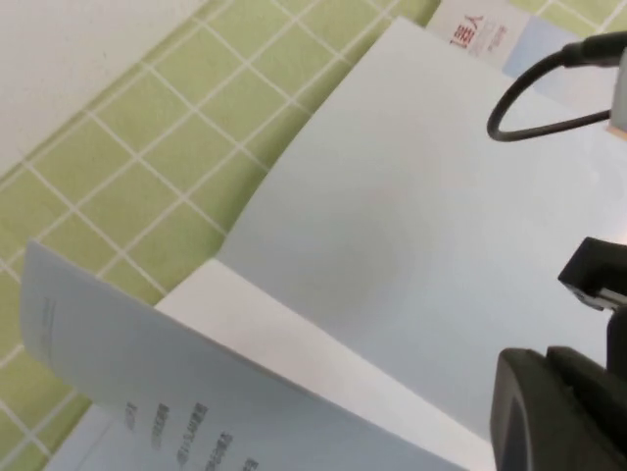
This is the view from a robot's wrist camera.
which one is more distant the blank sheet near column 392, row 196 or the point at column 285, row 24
point at column 285, row 24

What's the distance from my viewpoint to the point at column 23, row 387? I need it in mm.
314

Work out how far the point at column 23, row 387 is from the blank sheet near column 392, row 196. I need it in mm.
237

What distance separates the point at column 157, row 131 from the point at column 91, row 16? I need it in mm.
78

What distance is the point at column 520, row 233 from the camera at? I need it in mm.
370

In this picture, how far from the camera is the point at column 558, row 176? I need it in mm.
392

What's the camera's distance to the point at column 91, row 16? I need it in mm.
355

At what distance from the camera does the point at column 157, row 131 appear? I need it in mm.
394

